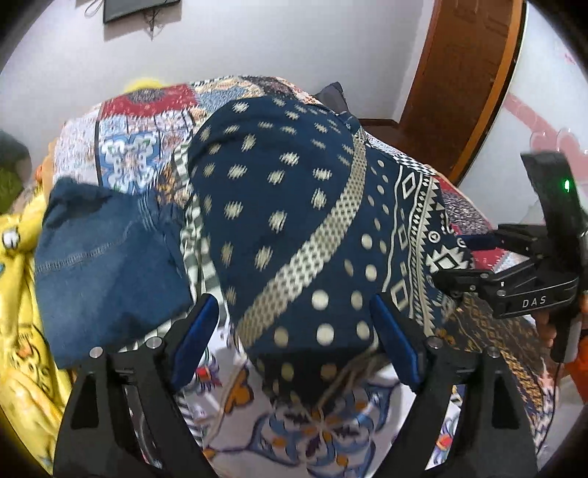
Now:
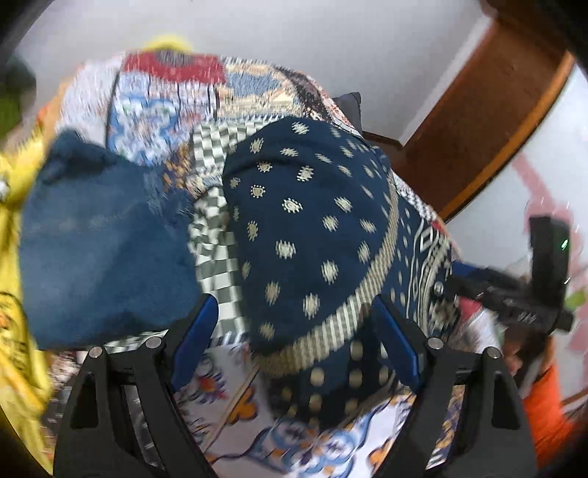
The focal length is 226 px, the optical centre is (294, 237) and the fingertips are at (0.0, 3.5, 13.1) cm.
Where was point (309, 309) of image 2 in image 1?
[261, 261]
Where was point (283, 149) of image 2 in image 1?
[226, 128]
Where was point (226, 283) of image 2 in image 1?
[211, 271]
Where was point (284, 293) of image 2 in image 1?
[237, 251]
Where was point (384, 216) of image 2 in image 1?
[344, 164]
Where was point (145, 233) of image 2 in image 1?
[140, 246]
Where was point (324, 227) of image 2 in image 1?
[269, 182]
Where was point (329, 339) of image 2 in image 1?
[285, 288]
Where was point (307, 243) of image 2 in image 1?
[255, 201]
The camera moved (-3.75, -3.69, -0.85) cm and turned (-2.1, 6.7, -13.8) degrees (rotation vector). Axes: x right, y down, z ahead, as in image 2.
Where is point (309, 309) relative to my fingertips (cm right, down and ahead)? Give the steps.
In image 1: (261, 261)
Lens distortion: small
Without the rotation = (261, 261) rotated by (2.1, -6.7, 13.8) degrees = (230, 241)
Shift in x = 230 − 309 = -79 px
Pixels from centre = 230 − 294 = -64 px
Depth = (focal length × move right − pixels from centre × move ahead) / shift = (226 × (-3.75) − (-64) × (-0.85)) / (-79) = (-847.5 − 54.4) / (-79) = -901.9 / (-79) = 11.4 cm
Right of the camera ≈ 0.8 cm
Down from the camera ≈ 3.8 cm
From the fingertips = (right, down, depth) − fingertips = (0.8, 3.8, 11.4) − (0.0, 3.5, 13.1) = (0.8, 0.3, -1.7) cm
Between the fingers? yes
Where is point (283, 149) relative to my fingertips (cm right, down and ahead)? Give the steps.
In image 1: (226, 128)
Lens distortion: too large to triangulate
Estimated depth ≈ 15.1 cm
Right of the camera ≈ -0.8 cm
Down from the camera ≈ -6.2 cm
From the fingertips = (right, down, depth) − fingertips = (-0.8, -6.2, 15.1) − (0.0, 3.5, 13.1) = (-0.8, -9.7, 2.0) cm
Between the fingers? no
